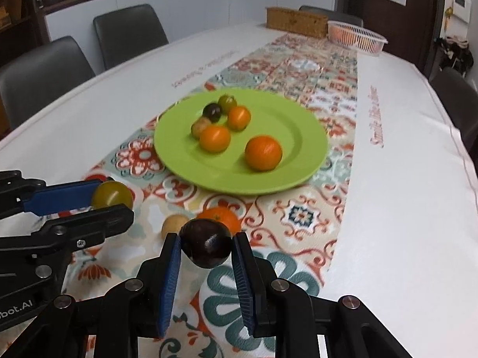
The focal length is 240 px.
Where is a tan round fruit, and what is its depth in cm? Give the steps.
Position in the image: (173, 223)
Opposite edges: (161, 237), (182, 214)
Span in pixels = sqrt((182 - 161)^2 + (237 - 214)^2) = 31 px
True span: about 2.6 cm
Depth = focal length * true span / span in pixels = 240 * 2.6 / 31 = 20.1 cm
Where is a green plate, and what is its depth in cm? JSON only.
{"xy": [279, 118], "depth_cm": 33.4}
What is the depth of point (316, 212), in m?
0.225
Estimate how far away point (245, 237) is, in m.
0.113
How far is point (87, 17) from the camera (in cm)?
83.6
